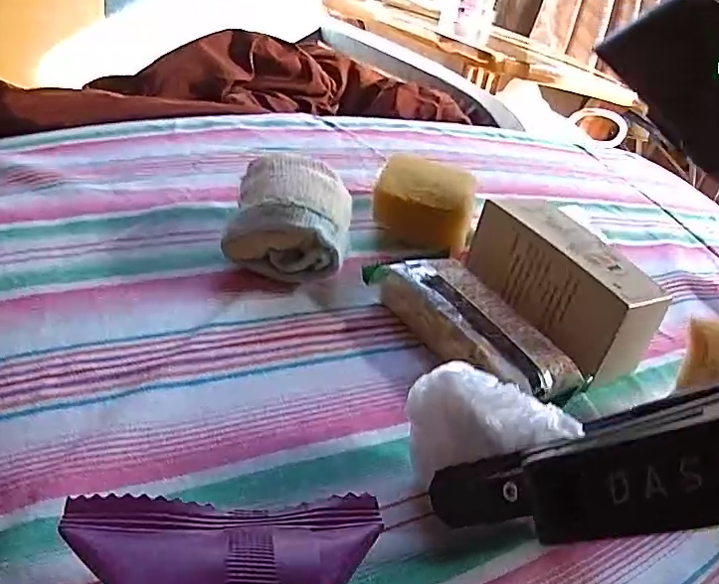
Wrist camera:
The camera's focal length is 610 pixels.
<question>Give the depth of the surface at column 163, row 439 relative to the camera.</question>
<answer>189 mm</answer>
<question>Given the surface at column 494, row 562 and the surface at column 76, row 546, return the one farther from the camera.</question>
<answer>the surface at column 494, row 562</answer>
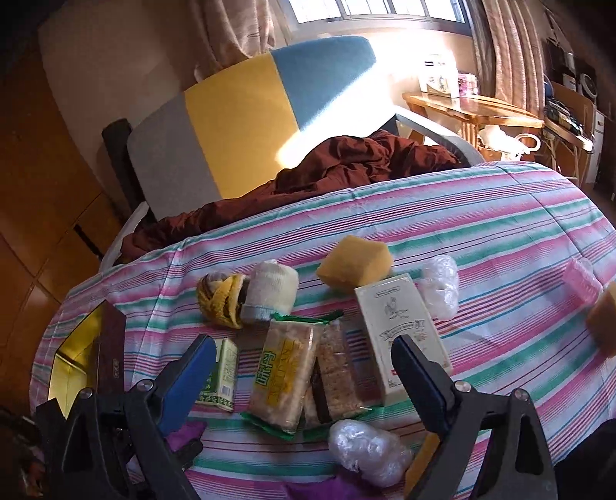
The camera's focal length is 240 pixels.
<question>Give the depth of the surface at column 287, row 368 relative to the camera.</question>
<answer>183 mm</answer>
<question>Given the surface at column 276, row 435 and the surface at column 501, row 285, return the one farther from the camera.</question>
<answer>the surface at column 501, row 285</answer>
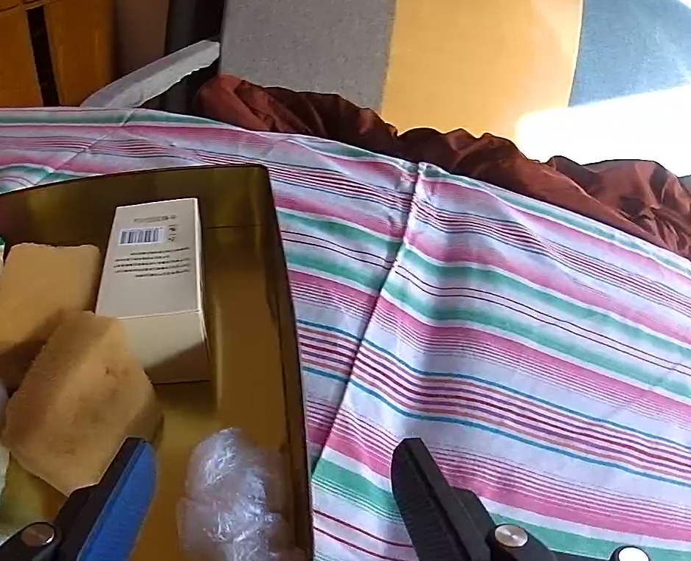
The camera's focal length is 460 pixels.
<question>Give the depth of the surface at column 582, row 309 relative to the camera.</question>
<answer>315 mm</answer>
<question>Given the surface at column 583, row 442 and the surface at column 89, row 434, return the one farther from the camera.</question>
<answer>the surface at column 583, row 442</answer>
